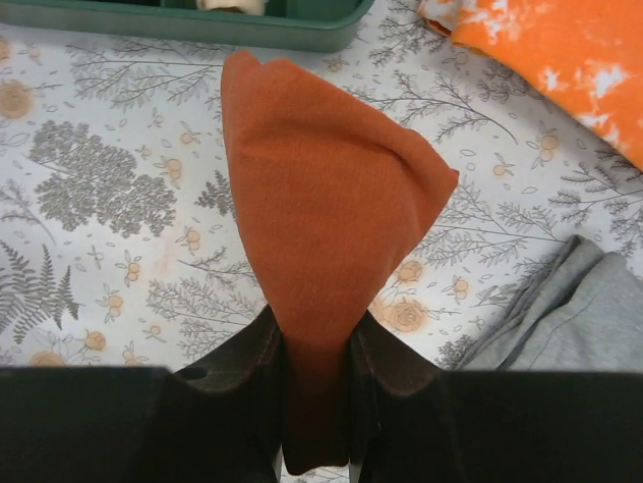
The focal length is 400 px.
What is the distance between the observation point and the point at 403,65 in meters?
0.304

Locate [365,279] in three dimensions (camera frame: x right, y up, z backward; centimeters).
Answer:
(1.2, -1.0, -10.5)

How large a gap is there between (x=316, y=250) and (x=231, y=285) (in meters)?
0.254

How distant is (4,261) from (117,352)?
0.126m

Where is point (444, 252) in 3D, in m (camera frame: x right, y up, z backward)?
(0.100, -0.009, -0.327)

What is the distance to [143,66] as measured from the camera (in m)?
0.313

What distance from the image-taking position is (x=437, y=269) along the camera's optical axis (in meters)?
0.330

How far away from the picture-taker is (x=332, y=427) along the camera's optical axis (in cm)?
10.9

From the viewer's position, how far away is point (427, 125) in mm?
311

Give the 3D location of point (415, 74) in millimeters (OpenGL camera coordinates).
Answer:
(72, 127, -305)

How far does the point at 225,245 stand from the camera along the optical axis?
0.335m

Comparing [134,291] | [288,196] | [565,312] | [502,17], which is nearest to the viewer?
[288,196]

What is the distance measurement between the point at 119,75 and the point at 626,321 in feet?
1.425

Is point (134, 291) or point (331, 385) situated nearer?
point (331, 385)

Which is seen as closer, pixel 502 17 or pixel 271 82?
pixel 271 82

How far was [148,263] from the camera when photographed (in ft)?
1.120

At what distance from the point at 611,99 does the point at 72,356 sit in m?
0.469

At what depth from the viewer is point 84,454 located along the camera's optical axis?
0.097ft

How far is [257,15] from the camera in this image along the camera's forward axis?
0.755 ft

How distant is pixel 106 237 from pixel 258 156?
292 millimetres

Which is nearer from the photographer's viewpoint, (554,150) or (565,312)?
(565,312)

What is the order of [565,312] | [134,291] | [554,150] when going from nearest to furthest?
[565,312] → [554,150] → [134,291]

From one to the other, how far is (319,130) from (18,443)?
86 mm
